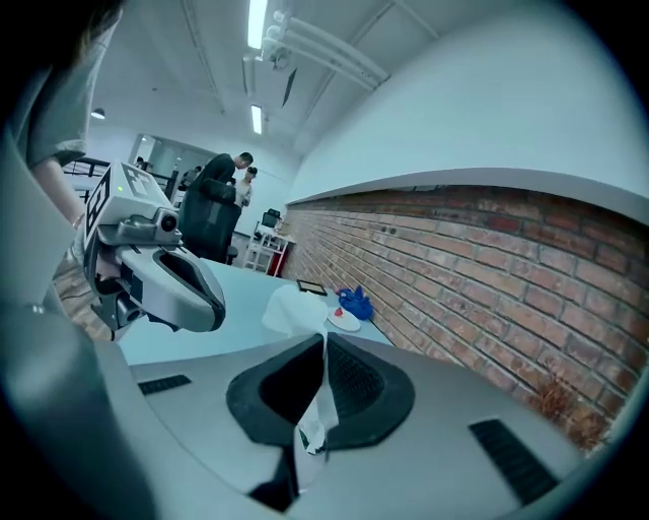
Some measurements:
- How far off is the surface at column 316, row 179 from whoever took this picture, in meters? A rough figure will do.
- ~1.87 m
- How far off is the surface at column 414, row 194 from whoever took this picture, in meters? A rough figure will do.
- ~0.66 m
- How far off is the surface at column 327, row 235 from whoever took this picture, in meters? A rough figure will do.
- ~1.43 m
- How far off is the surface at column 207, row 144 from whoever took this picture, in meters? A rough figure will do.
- ~3.08 m
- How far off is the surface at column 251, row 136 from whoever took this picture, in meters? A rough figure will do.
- ~3.44 m
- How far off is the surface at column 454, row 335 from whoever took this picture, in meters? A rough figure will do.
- ~0.37 m
